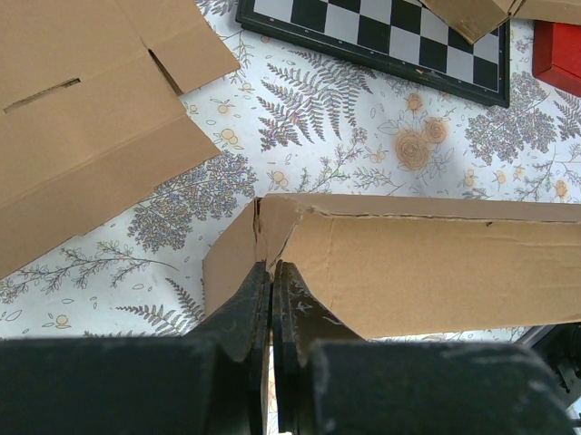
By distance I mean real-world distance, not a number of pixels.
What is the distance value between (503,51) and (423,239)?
37.9 cm

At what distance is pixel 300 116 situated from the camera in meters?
0.380

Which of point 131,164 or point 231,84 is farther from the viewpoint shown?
point 231,84

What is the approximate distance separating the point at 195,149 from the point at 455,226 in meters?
0.193

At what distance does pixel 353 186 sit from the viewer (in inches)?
15.22

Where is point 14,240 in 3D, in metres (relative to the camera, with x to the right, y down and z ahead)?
(-0.187, 0.016, 0.258)

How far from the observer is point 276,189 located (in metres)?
0.360

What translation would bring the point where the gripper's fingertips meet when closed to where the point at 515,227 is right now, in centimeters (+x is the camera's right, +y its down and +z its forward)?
(12.6, -1.5, 6.2)

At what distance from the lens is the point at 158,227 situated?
321 millimetres

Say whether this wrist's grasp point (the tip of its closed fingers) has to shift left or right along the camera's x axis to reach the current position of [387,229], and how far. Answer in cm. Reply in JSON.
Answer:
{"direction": "right", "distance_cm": 5.1}

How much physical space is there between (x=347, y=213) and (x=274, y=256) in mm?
31

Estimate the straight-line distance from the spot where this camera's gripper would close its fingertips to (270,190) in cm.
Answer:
21.5

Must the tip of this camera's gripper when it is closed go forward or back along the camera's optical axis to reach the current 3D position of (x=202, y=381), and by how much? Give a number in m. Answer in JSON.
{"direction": "back", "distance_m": 0.116}

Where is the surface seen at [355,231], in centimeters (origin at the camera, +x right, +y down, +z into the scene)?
(3.0, 0.7, 18.2)

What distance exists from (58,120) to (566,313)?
0.360 metres

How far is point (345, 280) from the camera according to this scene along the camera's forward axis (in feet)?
0.577

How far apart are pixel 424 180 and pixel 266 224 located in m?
0.302

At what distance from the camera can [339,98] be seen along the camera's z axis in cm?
39.8

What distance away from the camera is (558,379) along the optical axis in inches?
16.44

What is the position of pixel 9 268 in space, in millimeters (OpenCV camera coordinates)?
(-182, 33, 246)

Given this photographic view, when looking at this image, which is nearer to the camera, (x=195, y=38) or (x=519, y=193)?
(x=195, y=38)

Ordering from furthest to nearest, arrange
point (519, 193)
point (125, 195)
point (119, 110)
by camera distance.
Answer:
1. point (519, 193)
2. point (119, 110)
3. point (125, 195)

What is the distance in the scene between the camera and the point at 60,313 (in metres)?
0.288

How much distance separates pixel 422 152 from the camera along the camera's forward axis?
42.0 cm

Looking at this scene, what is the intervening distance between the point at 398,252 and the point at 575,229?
4.58 inches

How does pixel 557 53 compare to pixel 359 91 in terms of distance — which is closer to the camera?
pixel 359 91

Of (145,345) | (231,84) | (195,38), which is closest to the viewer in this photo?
(145,345)
